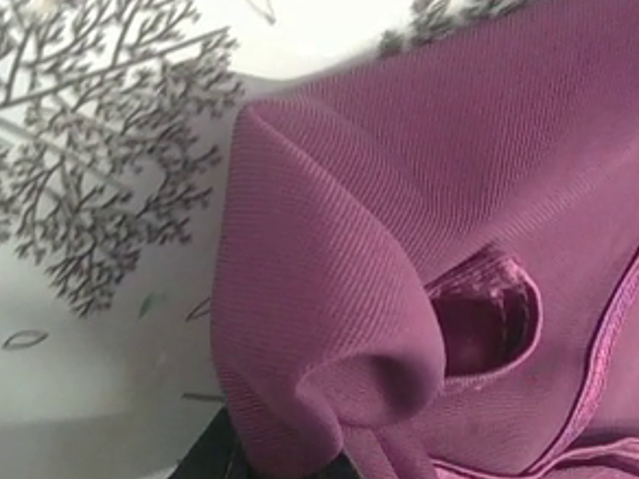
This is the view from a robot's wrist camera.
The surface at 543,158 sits 12.8 centimeters from the camera.
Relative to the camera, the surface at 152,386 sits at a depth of 13.1 centimeters.
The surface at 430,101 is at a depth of 12.3 centimeters.
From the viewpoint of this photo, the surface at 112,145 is 10.6 centimeters away.
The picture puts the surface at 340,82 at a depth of 12.0 centimeters.
